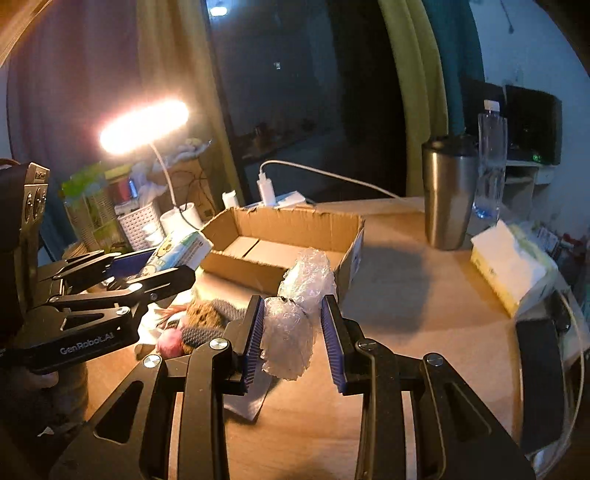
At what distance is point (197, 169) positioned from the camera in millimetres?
496

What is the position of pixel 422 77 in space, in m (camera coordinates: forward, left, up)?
(0.563, -0.478, 0.597)

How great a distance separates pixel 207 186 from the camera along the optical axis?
1.774 ft

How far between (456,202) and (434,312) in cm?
15.2

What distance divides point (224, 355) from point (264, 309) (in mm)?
54

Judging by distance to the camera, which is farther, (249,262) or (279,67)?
(279,67)

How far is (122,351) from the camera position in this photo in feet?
0.810

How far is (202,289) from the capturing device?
13.76 inches

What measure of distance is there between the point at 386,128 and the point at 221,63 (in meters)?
0.704

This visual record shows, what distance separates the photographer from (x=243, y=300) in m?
0.313

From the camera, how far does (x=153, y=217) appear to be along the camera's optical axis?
1.520ft

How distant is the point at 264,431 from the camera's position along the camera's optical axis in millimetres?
154

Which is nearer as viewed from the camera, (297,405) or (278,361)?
(278,361)

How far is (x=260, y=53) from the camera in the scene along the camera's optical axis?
64.7 centimetres

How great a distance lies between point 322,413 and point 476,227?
1.302 ft

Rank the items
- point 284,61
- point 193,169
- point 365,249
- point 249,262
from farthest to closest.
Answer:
1. point 284,61
2. point 193,169
3. point 365,249
4. point 249,262

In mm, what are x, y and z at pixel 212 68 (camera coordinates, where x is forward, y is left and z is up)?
(462, 217, 476)
